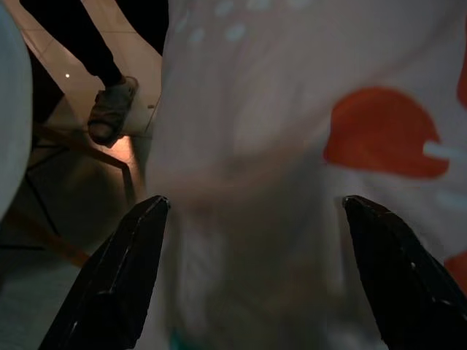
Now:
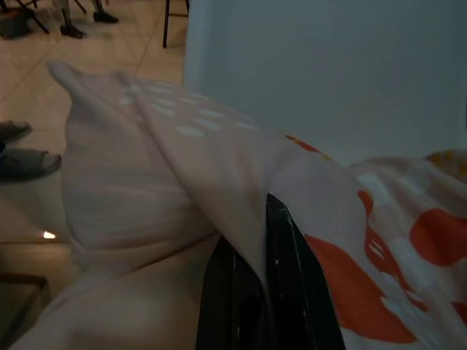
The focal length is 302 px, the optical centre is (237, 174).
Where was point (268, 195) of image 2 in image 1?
on the gripper
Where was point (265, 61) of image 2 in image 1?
out of view
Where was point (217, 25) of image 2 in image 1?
out of view
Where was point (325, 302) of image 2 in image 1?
on the gripper
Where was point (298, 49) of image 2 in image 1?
out of view
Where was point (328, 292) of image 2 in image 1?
on the gripper
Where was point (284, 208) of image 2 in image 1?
on the gripper
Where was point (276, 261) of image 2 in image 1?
on the gripper
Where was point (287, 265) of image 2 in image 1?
on the gripper
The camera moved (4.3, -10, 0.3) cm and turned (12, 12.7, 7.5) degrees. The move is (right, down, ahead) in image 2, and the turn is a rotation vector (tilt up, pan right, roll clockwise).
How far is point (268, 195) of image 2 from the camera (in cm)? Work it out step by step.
Same point in image 1: it moves with the camera, so can't triangulate
Estimated depth ≈ 9.2 cm
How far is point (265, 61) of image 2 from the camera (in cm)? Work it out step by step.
Same point in image 1: out of view, so can't triangulate
Estimated depth ≈ 29.7 cm
